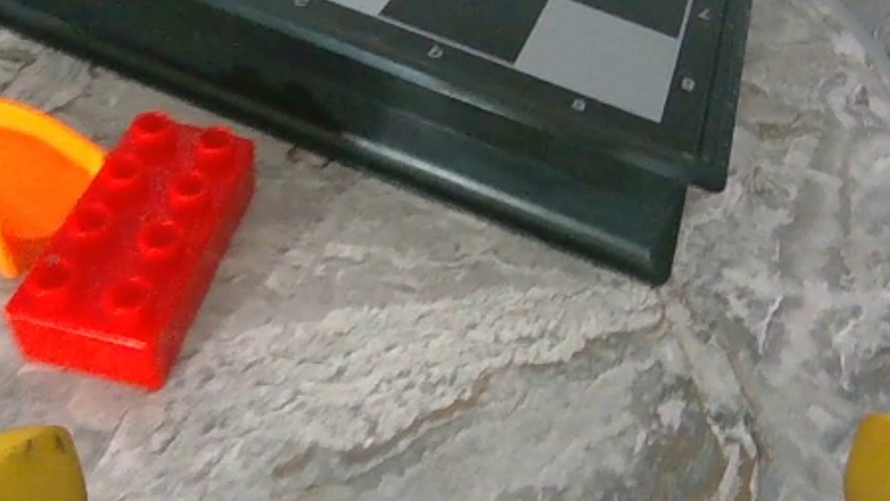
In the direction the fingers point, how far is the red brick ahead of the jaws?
about 7.7 centimeters
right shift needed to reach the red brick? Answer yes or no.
no
